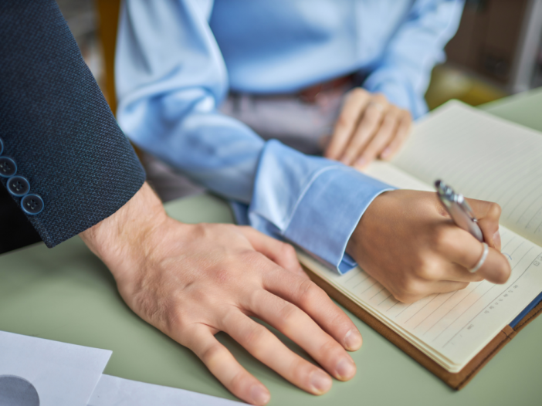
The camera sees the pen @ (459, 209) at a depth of 418 mm.
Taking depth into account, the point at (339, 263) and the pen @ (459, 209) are 138 mm apart.
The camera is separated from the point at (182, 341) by 453 mm.
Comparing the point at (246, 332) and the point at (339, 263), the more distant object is the point at (339, 263).
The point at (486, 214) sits 446 mm from the camera.
